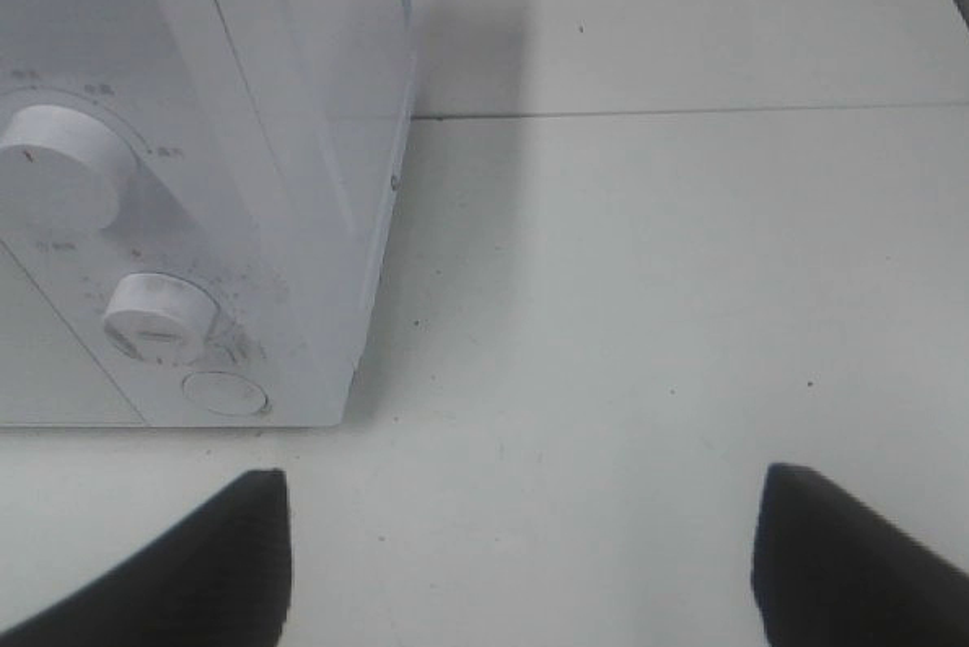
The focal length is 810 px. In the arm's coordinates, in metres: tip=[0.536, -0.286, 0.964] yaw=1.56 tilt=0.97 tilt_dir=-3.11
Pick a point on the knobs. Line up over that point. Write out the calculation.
Knobs: at (162, 315)
Spot straight below the gripper: below the image
Error right in the image ~ -0.130 m
Error up in the image ~ 0.124 m
Image right, in the arm's axes = (cos(yaw), sin(yaw)) = (cos(1.56), sin(1.56)) = (0.011, 1.000)
Image up, in the arm's axes = (-sin(yaw), cos(yaw)) = (-1.000, 0.011)
Move = error right * image right + error up * image up = -0.130 * (0.011, 1.000) + 0.124 * (-1.000, 0.011) = (-0.125, -0.129) m
New position = tip + move = (0.536, -0.286) + (-0.125, -0.129) = (0.411, -0.415) m
Length of the move = sqrt((-0.125)**2 + (-0.129)**2) = 0.180 m
Lined up before moving (within 0.02 m)? 0.180 >= 0.02, so no
